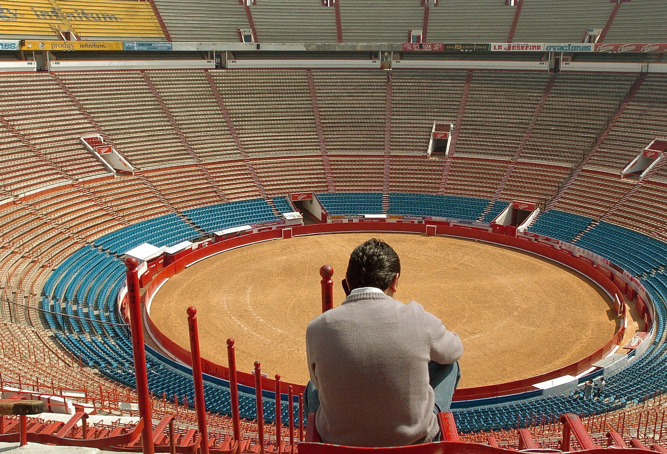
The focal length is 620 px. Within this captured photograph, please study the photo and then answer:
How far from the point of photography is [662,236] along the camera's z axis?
30.1m

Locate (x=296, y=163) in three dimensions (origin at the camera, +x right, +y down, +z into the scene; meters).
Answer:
(-2.48, -4.24, 41.81)

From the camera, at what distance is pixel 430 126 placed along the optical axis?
43.9 m

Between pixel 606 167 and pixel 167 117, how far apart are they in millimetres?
28438

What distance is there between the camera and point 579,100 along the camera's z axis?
138 ft

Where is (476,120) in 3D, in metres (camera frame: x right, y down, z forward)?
(10.13, -7.52, 43.59)

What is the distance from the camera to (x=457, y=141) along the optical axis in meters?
42.6

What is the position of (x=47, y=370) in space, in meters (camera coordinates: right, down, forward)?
(-8.34, 4.19, 18.49)

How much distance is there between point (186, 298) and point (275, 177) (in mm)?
14581

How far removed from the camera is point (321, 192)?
40298mm

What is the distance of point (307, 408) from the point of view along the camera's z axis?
15.6 feet

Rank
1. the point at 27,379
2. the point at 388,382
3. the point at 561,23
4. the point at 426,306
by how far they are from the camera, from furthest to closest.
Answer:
the point at 561,23 → the point at 426,306 → the point at 27,379 → the point at 388,382

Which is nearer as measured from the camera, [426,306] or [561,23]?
[426,306]

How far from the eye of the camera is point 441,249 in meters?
34.0

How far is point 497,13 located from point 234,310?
3464cm

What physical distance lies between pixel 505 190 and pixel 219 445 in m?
29.2

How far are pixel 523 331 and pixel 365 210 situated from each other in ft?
55.0

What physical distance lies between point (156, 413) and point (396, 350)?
13.6m

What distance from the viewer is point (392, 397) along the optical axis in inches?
156

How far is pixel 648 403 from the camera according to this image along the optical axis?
55.1ft

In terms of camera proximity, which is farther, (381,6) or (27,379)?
(381,6)

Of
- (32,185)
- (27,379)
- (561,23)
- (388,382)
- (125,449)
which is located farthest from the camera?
(561,23)
